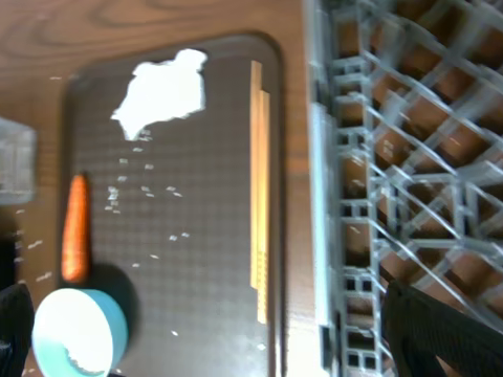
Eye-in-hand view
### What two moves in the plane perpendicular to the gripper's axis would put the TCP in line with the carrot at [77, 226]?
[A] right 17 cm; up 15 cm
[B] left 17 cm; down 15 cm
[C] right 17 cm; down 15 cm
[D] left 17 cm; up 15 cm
B

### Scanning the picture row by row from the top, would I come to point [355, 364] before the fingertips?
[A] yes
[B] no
B

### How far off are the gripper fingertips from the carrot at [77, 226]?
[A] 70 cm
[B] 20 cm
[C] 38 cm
C

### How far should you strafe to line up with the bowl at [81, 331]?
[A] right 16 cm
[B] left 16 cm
B

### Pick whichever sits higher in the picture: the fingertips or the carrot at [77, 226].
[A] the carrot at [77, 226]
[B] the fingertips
A

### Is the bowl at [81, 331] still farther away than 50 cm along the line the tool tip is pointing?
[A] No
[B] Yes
A

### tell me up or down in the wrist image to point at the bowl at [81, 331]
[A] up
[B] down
B

